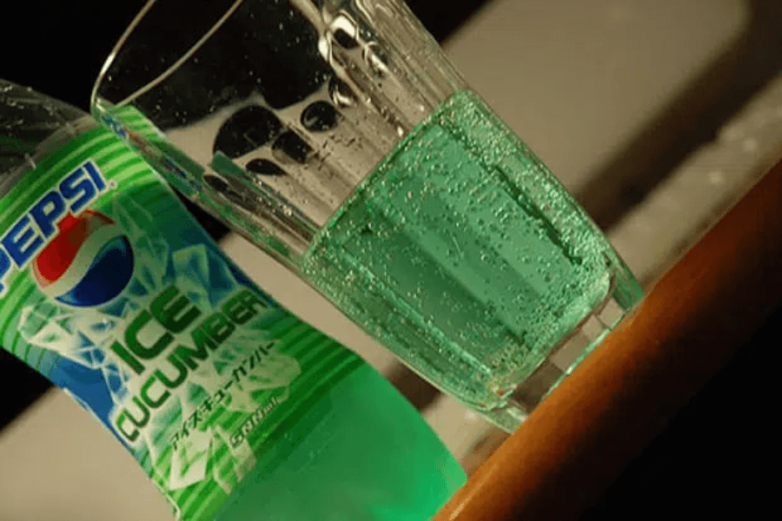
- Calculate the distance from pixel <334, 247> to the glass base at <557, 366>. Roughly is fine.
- approx. 68 mm
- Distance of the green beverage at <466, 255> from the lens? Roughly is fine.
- approx. 372 mm
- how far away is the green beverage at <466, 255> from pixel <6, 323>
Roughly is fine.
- approx. 131 mm
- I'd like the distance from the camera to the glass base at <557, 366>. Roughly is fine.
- approx. 391 mm
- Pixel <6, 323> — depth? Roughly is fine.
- approx. 405 mm
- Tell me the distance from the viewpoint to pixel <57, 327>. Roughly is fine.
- approx. 403 mm
